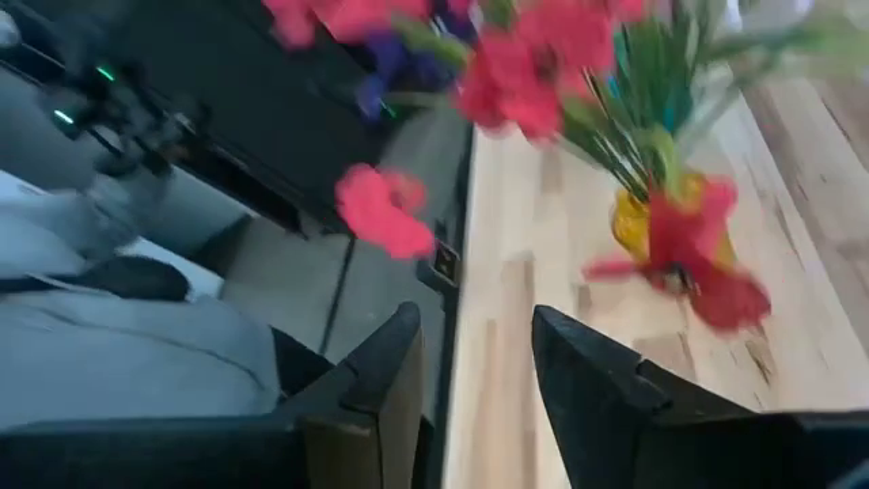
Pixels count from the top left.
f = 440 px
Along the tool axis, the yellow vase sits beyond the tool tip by 8.2 inches.
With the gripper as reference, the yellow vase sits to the right.
